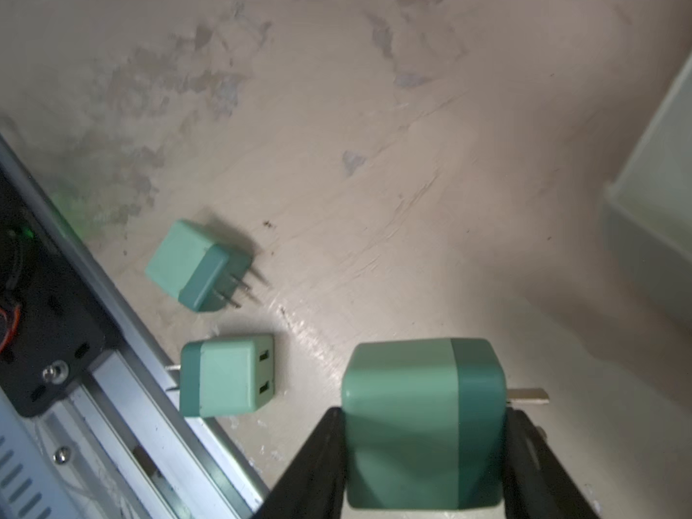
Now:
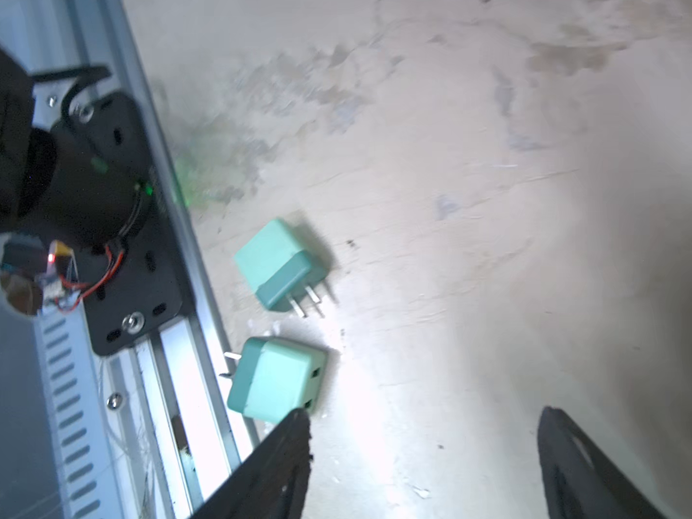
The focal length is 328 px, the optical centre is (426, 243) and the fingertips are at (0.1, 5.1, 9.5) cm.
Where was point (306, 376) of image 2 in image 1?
[253, 361]
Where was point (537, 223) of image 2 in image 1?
[440, 152]
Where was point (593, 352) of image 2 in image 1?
[514, 254]
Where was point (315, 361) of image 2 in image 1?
[259, 344]
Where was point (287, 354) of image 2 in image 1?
[228, 347]
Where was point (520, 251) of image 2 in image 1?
[430, 183]
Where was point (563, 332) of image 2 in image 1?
[485, 244]
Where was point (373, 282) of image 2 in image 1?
[300, 255]
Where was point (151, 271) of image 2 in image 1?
[60, 316]
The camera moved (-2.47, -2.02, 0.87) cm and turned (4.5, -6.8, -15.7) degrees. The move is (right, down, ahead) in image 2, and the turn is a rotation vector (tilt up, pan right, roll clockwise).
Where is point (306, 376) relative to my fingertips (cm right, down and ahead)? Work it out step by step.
Match in image 1: (253, 361)
Lens distortion: small
Corrected for the turn = (253, 361) rotated by (-4.5, 6.8, 15.7) degrees = (269, 338)
Parallax in y = 338 - 376 = -38 px
Pixels from centre = 338 - 243 = 95 px
Depth = (focal length * move down - pixels from centre * move ahead) / parallax = (328 * (-2.02) - 95 * 0.87) / (-38) = (-662.56 - 82.65) / (-38) = -745.21 / (-38) = 19.6 cm
Right of the camera ~ -7.2 cm
Down from the camera ~ 7.4 cm
Offset = (right, down, depth) - fingertips = (-7.2, 7.4, 19.6) - (0.1, 5.1, 9.5) = (-7.3, 2.3, 10.1) cm
Between the fingers? no
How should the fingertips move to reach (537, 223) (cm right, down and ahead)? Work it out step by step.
Match in image 1: (440, 152)
Lens distortion: small
Corrected for the turn = (440, 152) rotated by (-4.5, 6.8, 15.7) degrees = (499, 190)
Parallax in x = 499 - 537 = -38 px
Pixels from centre = 499 - 426 = 73 px
Depth = (focal length * move right - pixels from centre * move ahead) / parallax = (328 * (-2.47) - 73 * 0.87) / (-38) = (-810.16 - 63.51) / (-38) = -873.67 / (-38) = 23.0 cm
Right of the camera = (x - centre x) * depth / focal length = (537 - 426) * 23.0 / 328 = 7.8 cm
Down from the camera = (y - centre y) * depth / focal length = (223 - 243) * 23.0 / 328 = -1.4 cm
Offset = (right, down, depth) - fingertips = (7.8, -1.4, 23.0) - (0.1, 5.1, 9.5) = (7.7, -6.5, 13.5) cm
Between the fingers? no
